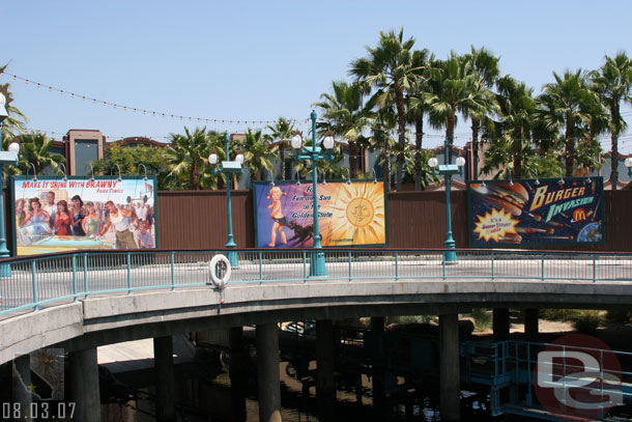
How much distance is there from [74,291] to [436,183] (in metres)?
43.0

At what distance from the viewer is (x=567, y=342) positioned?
26.4m

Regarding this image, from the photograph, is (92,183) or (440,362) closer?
(440,362)

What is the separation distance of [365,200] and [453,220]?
12.7ft

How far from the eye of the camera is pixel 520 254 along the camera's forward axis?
21.4 meters

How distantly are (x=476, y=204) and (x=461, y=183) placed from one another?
28474mm

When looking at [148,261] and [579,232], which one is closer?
[148,261]

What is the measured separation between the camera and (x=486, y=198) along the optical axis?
29.6m

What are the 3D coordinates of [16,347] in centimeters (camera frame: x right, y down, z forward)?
(-498, 227, 1161)

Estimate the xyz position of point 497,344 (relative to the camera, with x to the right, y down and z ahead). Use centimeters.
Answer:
(527, 387, 2027)

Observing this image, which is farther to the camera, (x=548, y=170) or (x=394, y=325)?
(x=548, y=170)

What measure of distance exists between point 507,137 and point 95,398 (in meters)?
25.2

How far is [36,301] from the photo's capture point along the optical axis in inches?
495

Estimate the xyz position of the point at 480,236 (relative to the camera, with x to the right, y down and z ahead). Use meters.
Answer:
(6.96, 1.10, 29.67)

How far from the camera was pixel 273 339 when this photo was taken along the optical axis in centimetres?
1891

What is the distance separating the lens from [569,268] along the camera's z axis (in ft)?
68.2

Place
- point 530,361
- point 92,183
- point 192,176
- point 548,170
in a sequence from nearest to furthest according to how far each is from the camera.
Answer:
point 530,361
point 92,183
point 192,176
point 548,170

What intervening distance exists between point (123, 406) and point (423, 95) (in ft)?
61.5

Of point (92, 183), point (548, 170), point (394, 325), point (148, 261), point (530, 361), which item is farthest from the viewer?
point (548, 170)

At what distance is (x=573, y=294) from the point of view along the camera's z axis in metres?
18.9

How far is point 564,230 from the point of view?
29.2 m

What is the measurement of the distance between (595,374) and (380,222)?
38.7ft

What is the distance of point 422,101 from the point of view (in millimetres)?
32312
